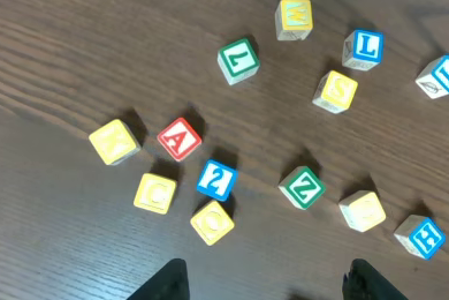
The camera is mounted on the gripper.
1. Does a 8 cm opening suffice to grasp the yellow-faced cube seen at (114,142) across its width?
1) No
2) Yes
2
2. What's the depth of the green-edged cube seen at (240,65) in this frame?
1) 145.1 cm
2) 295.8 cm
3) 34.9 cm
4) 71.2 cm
3
